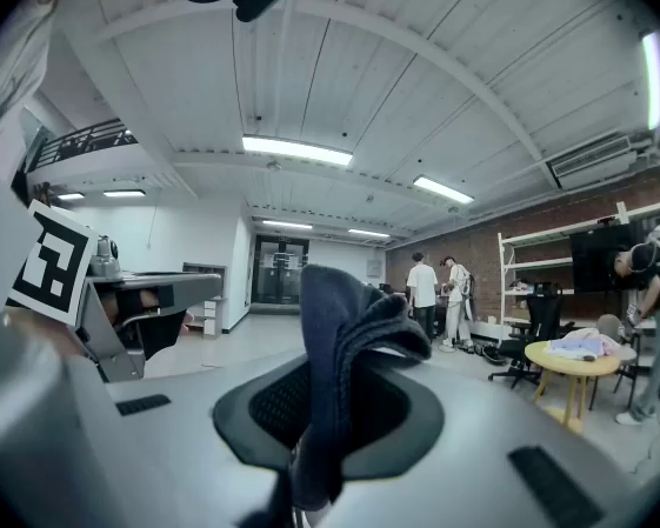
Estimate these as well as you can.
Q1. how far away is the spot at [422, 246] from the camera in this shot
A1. Around 492.7 cm

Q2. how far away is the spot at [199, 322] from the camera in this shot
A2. Around 286.1 cm

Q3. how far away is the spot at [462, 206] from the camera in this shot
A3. Around 324.8 cm

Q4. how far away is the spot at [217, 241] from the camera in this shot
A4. Around 317.1 cm

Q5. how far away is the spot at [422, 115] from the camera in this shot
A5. Around 143.2 cm

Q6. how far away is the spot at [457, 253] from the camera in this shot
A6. Around 378.7 cm

